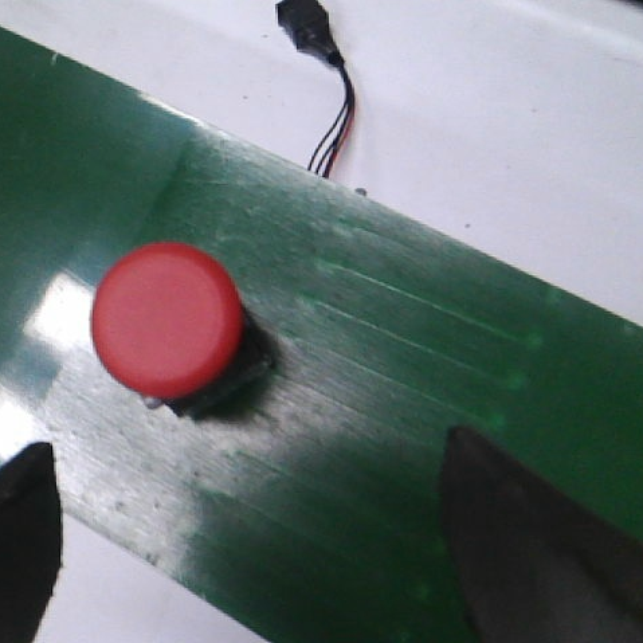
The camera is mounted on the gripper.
How much space is there between your fingertips and the green conveyor belt located at (12, 169) (centimetres)? Tell me briefly.
Something like 18.0 centimeters.
